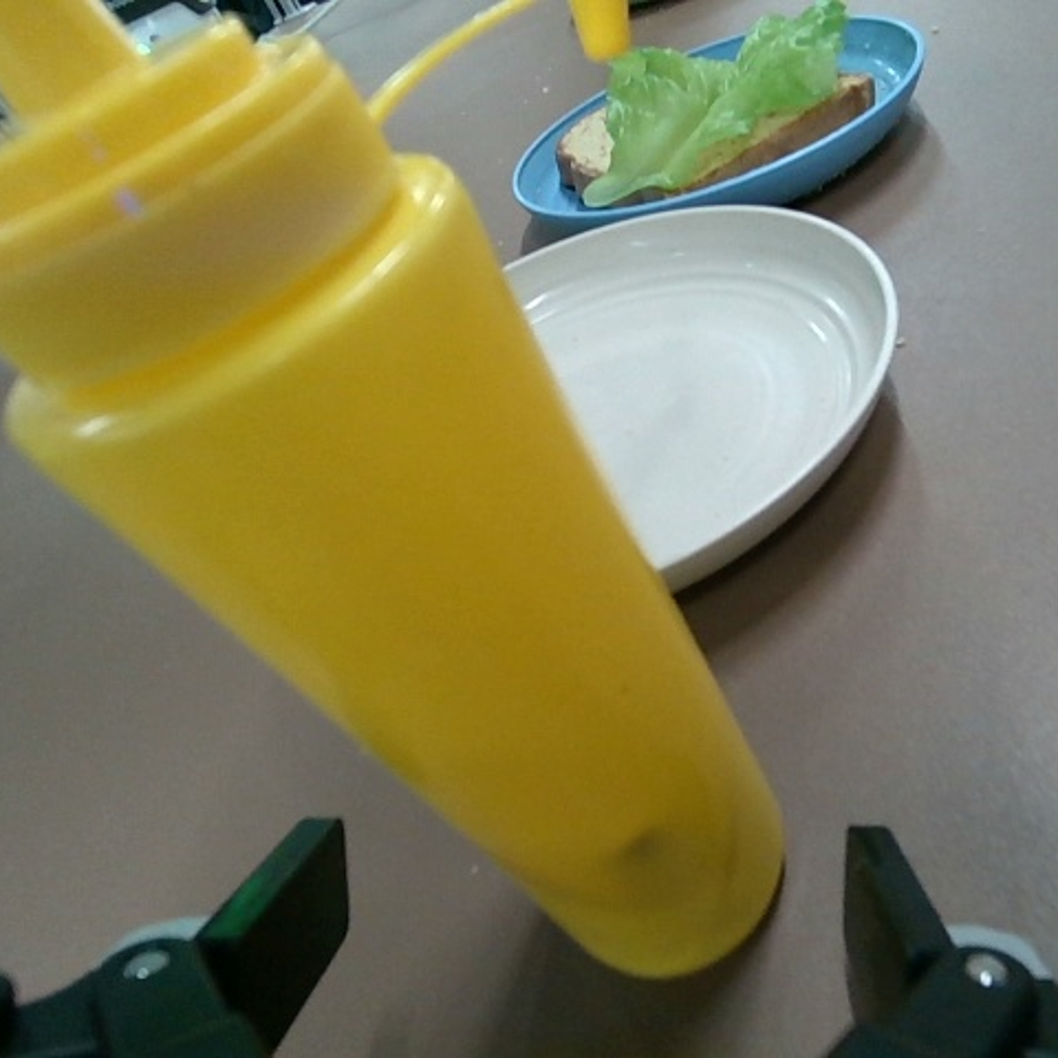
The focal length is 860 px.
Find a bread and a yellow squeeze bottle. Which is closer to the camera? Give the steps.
Bread: pixel (583, 153), depth ~ 41.5 cm
Yellow squeeze bottle: pixel (254, 314), depth ~ 7.0 cm
Compare the depths: 7.0 < 41.5
Closer: yellow squeeze bottle
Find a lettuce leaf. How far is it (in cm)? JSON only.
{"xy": [682, 111], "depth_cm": 37.1}
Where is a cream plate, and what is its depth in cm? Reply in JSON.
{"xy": [715, 340], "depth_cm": 29.0}
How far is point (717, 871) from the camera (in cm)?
14.6
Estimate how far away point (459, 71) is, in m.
0.723
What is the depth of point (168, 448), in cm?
7.1
